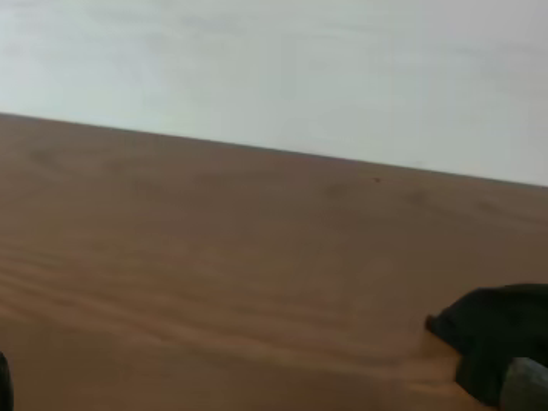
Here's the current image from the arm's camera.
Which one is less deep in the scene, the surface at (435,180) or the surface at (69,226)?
The surface at (69,226)
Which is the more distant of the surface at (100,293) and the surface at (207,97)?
The surface at (207,97)
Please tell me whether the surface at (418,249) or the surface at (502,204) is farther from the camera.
The surface at (502,204)
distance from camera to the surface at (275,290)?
15.0 in
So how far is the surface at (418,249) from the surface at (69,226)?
12.2 in
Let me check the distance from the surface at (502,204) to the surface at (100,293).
16.4 in
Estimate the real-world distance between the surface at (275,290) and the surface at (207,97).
11.5 in
